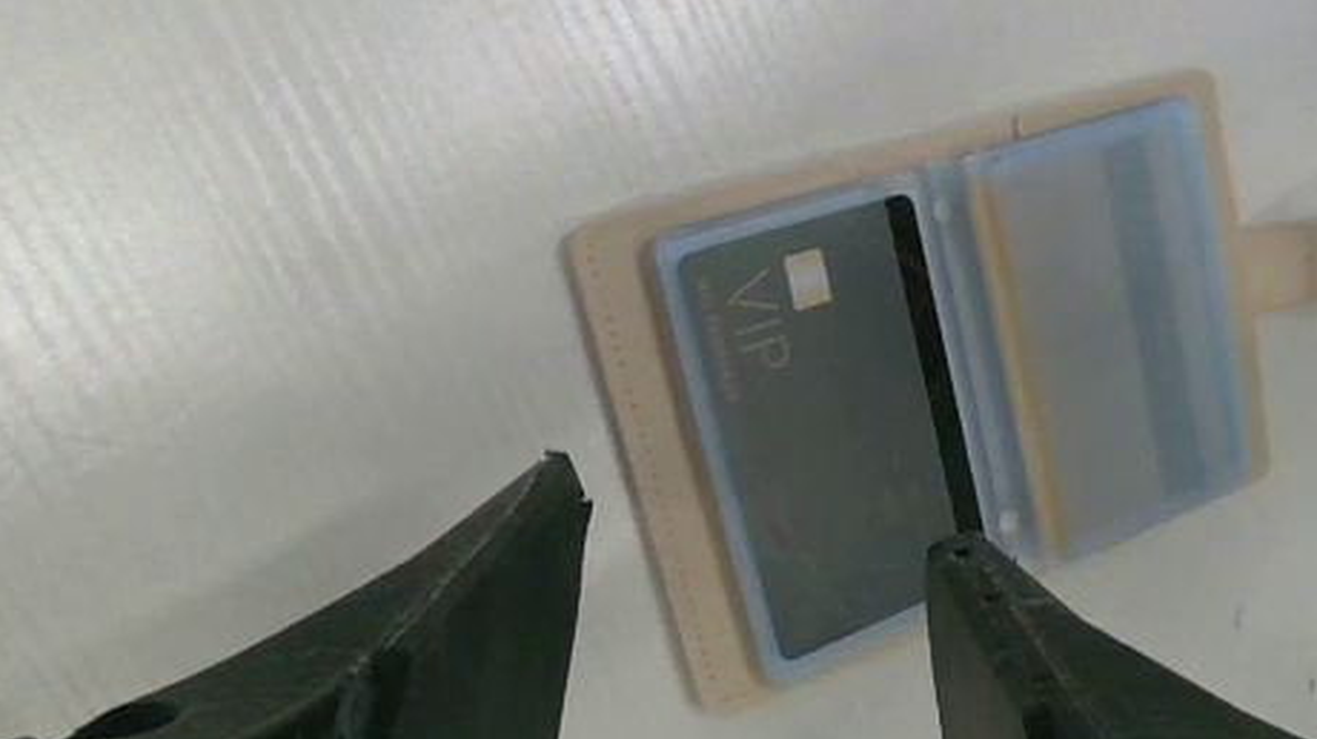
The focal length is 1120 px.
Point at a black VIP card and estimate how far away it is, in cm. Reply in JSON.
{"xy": [823, 353], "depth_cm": 22.9}
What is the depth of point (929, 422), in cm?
24.1
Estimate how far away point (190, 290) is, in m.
0.189
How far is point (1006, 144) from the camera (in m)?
0.244
